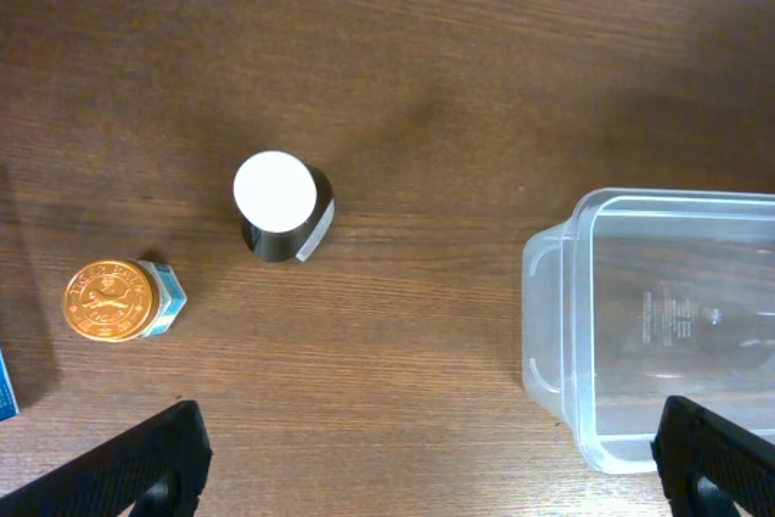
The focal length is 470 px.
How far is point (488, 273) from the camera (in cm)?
30.8
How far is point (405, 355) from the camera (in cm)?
29.4
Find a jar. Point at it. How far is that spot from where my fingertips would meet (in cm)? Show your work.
Where the fingertips would meet: pixel (431, 424), depth ≈ 9.5 cm
Jar: pixel (124, 302), depth ≈ 21.8 cm
Ahead = object depth - fingertip depth = 21.8 - 9.5 = 12.3 cm
Right of the fingertips ≈ -14.6 cm
Down from the fingertips ≈ -1.4 cm
Total distance = √(ahead² + right² + down²) = √(12.3² + (-14.6)² + (-1.4)²) = 19.1 cm
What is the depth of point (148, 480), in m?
0.076
